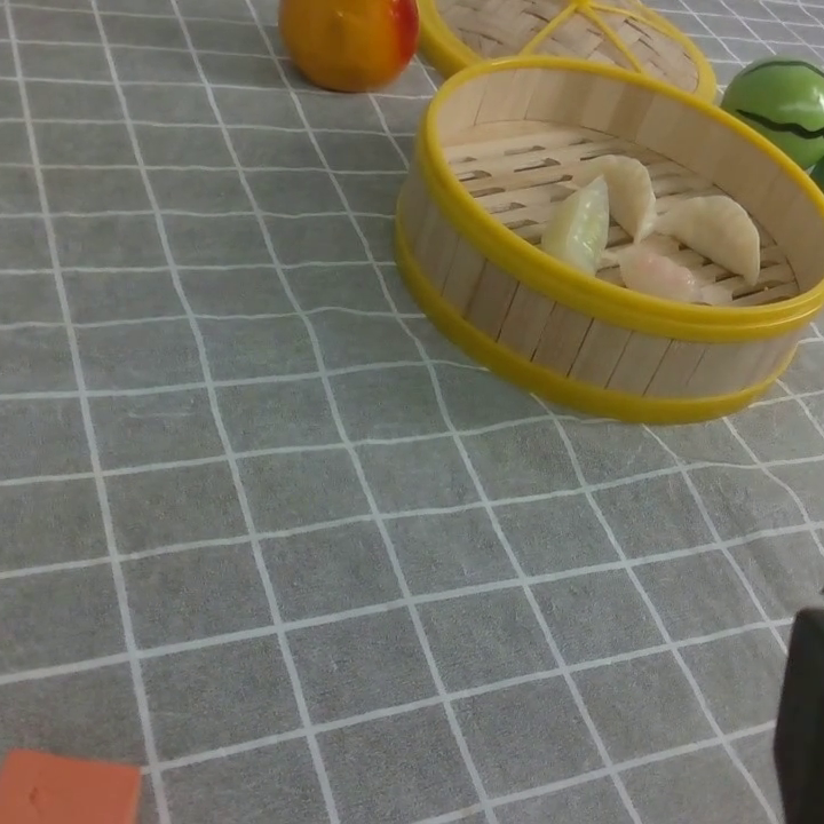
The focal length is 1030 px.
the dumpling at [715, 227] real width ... 1.2 inches
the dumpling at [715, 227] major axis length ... 2.0 inches
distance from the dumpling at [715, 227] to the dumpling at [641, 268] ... 2.2 inches
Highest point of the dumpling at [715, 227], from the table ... 2.7 inches
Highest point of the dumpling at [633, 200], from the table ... 2.6 inches
